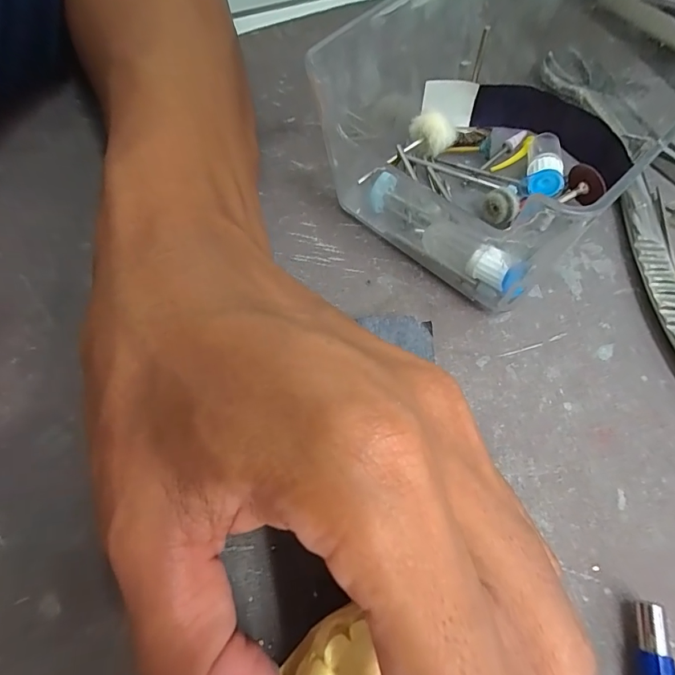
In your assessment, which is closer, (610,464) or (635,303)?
(610,464)

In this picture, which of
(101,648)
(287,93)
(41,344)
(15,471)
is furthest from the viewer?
(287,93)

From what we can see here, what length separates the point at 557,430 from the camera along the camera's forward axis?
0.441ft

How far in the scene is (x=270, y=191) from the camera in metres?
0.183

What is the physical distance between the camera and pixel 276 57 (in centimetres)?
22.7

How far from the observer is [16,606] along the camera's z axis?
0.396 feet

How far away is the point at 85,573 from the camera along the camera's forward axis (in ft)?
0.405

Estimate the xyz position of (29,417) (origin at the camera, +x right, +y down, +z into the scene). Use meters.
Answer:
(-0.106, 0.027, 0.144)

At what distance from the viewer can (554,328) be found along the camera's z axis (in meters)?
0.149

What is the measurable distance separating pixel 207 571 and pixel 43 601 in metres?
0.072

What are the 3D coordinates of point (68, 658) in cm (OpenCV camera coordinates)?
(-7.2, 8.5, 11.5)

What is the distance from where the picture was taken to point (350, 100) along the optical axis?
14.4 centimetres

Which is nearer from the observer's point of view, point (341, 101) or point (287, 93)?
point (341, 101)

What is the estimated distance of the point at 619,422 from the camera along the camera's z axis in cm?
13.4

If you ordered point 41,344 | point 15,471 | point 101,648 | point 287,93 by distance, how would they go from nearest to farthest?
point 101,648 → point 15,471 → point 41,344 → point 287,93

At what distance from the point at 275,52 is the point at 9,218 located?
162mm

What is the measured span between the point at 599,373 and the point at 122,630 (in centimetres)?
16.2

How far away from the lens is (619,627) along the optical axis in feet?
0.369

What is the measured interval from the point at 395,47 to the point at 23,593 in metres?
0.209

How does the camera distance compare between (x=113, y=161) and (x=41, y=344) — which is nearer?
(x=113, y=161)

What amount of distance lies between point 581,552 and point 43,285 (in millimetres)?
211

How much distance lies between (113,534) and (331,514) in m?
0.050

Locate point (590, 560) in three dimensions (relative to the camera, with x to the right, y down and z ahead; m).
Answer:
(0.069, 0.060, 0.119)
